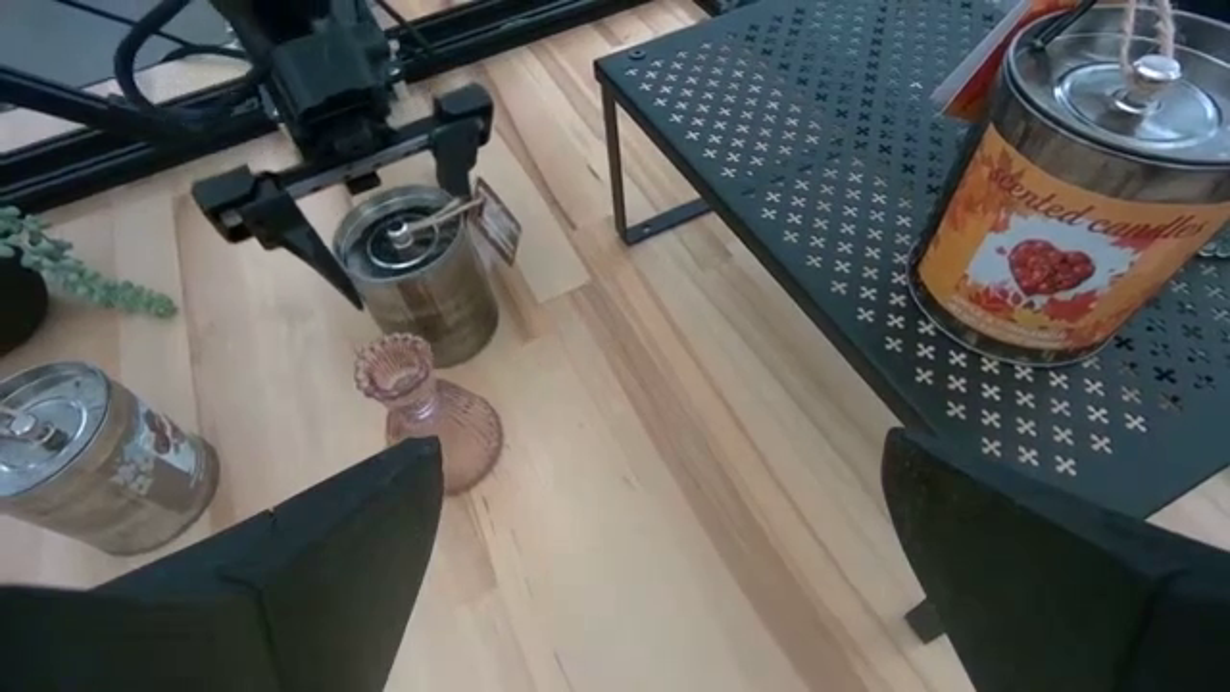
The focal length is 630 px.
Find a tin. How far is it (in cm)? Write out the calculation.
Pixel: (108, 477)
Opposite edges: (70, 536), (126, 388)
Apparent size = √((126 - 70)² + (536 - 388)²) = 158 px
Physical size ≈ 8.0 cm
Distance from the camera = focal length · physical size / apparent size = 630 · 8.0 / 158 = 31.9 cm
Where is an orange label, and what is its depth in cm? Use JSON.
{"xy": [1052, 256], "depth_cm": 18.7}
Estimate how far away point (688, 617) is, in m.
0.314
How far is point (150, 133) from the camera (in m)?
0.526
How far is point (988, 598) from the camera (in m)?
0.082
